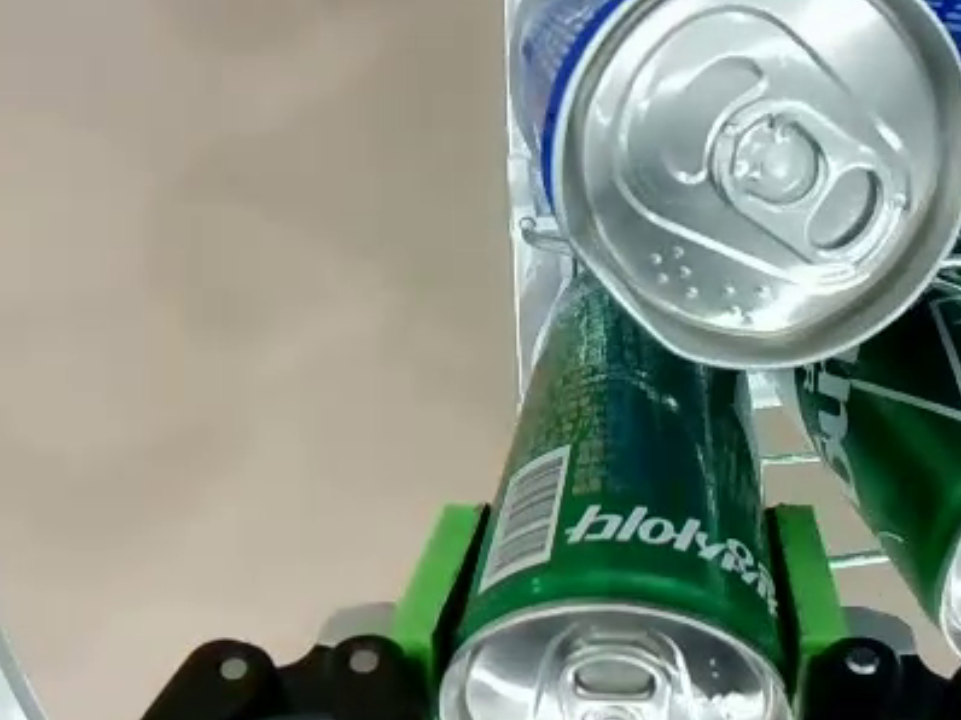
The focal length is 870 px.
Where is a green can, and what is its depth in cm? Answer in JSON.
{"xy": [612, 684], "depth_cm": 10.4}
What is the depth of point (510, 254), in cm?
24.6
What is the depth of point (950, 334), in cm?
14.9
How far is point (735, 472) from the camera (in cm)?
13.1
